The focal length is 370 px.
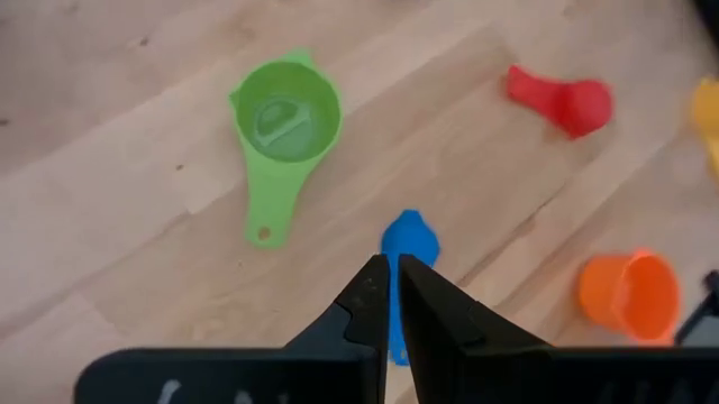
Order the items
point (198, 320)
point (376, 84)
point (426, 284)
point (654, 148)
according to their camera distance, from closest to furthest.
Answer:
point (426, 284) → point (198, 320) → point (376, 84) → point (654, 148)

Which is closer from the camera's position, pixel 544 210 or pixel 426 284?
pixel 426 284

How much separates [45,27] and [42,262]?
0.555 feet

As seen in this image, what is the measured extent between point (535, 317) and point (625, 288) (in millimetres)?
117

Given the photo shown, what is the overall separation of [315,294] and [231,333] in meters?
0.072

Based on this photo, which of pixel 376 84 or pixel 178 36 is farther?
pixel 376 84

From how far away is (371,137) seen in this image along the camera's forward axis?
0.329 meters

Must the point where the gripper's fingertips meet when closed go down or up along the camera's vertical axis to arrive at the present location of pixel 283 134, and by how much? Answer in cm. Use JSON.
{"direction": "up", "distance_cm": 7.9}

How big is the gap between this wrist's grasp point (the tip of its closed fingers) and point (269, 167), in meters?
0.168

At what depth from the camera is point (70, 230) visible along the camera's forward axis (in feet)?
0.859

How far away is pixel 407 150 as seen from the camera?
0.339 meters

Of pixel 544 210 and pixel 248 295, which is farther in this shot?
pixel 544 210

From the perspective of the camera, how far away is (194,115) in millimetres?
288

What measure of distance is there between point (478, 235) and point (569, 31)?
252 mm

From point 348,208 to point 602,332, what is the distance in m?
0.318

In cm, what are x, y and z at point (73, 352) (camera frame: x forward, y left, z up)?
(26.0, 20.9, -10.7)

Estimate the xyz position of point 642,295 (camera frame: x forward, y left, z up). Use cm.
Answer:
(38.4, -29.8, -9.6)

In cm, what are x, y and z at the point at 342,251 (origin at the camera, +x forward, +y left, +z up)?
(31.8, 1.8, -4.0)

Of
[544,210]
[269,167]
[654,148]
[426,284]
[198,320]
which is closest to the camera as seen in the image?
[426,284]

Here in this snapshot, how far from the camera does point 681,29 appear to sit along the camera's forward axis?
44.5 cm

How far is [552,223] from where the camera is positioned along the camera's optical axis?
1.254 feet

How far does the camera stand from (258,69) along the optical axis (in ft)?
0.833

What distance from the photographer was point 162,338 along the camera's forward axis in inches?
10.87

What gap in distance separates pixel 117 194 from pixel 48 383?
14.0cm

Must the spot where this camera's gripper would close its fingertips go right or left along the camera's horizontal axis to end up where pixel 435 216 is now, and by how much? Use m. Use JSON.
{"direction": "right", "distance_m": 0.059}

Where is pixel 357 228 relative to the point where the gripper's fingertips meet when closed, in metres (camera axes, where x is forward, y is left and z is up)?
(0.213, 0.014, -0.001)

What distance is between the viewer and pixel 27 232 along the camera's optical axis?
0.254m
